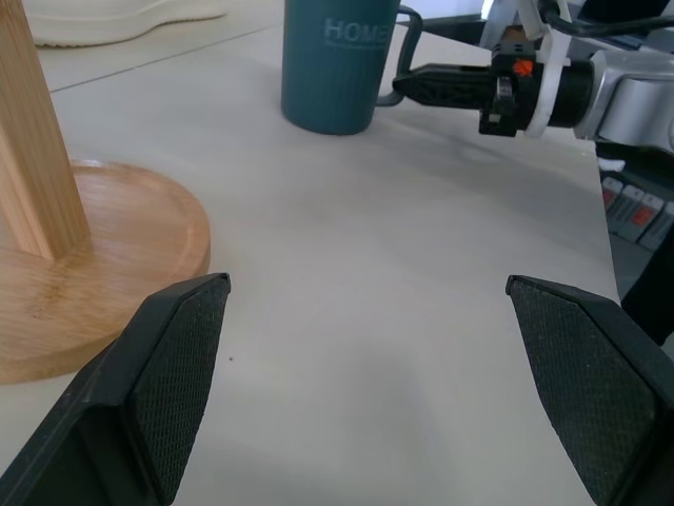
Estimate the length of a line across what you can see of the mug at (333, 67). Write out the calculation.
Physical span ~ 7.2 cm
Endpoints: (282, 67), (384, 67)
Span in the image = 384 - 282 = 102 px
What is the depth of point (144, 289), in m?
0.166
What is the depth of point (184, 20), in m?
0.473
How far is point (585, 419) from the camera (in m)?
0.073
